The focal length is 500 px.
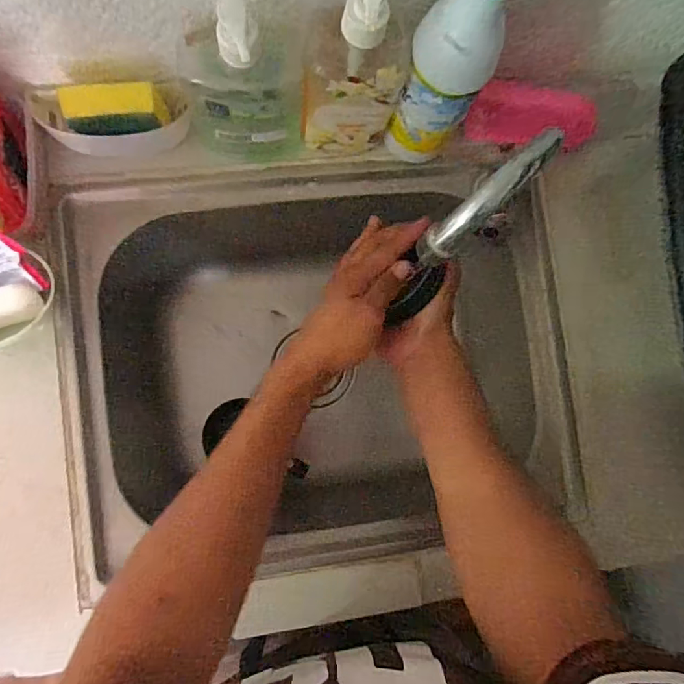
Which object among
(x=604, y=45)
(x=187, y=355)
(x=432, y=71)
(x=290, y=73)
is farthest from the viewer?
(x=187, y=355)

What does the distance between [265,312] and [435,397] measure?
33.8 centimetres

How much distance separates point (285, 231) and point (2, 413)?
1.292ft

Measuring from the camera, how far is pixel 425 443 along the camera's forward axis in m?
0.424

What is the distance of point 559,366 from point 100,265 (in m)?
0.474

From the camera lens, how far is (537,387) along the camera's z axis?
0.523 m

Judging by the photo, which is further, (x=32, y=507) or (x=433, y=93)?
(x=32, y=507)

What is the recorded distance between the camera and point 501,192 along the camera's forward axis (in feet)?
0.973

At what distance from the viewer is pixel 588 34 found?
0.479 m

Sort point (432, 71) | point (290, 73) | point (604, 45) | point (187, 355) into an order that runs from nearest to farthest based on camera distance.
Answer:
point (432, 71)
point (290, 73)
point (604, 45)
point (187, 355)

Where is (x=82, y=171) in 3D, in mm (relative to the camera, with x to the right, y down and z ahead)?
(-255, -166, 493)

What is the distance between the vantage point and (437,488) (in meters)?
0.412

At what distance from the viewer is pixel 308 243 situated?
0.693m

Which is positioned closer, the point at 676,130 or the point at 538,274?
the point at 676,130

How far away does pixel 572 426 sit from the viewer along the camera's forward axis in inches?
20.02

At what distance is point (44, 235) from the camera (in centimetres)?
46.8

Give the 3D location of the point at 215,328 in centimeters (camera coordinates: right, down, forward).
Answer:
(-17.0, -1.7, 67.0)

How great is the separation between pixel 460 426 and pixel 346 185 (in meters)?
0.275

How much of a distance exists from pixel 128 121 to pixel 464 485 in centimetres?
41.5

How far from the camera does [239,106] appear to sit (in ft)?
1.448

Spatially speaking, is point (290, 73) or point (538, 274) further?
point (538, 274)

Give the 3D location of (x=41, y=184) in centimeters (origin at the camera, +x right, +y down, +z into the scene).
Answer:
(-27.7, -14.4, 46.4)

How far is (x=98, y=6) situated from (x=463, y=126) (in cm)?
32.5
